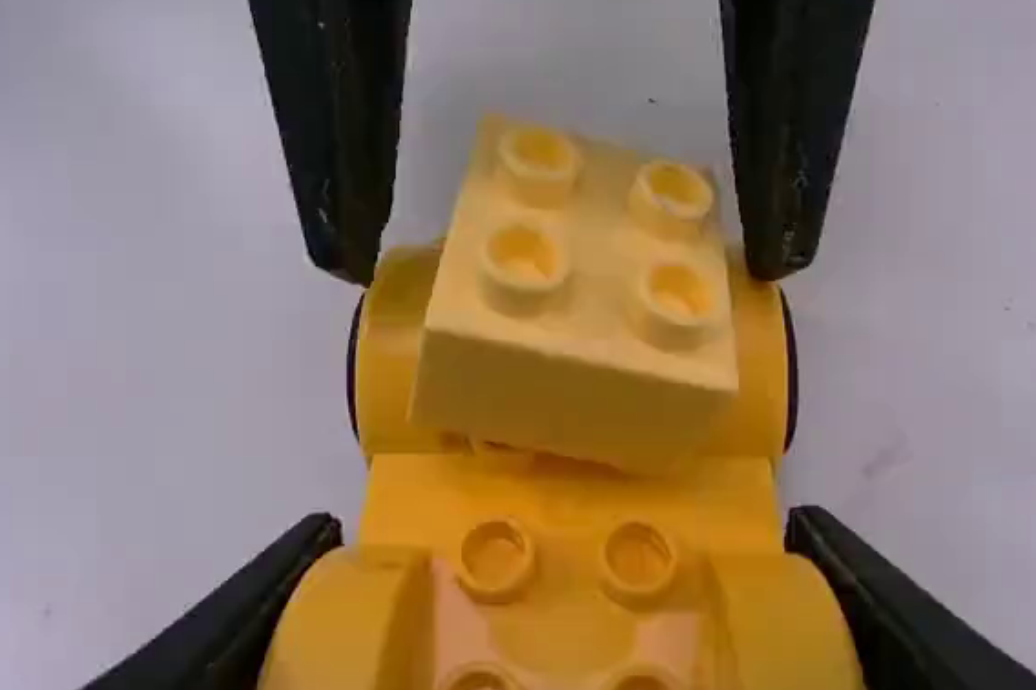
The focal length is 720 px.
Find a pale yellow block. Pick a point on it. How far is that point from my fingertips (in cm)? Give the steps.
Where the fingertips would meet: at (571, 552), depth ≈ 9.5 cm
Pale yellow block: at (573, 291), depth ≈ 7.8 cm
Ahead = object depth - fingertip depth = 7.8 - 9.5 = -1.7 cm
Right of the fingertips ≈ 0.0 cm
Down from the fingertips ≈ -3.5 cm
Straight-line distance = √(ahead² + right² + down²) = √((-1.7)² + 0.0² + (-3.5)²) = 3.9 cm
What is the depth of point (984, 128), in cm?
16.1
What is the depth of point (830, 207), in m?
0.148
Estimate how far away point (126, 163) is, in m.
0.173
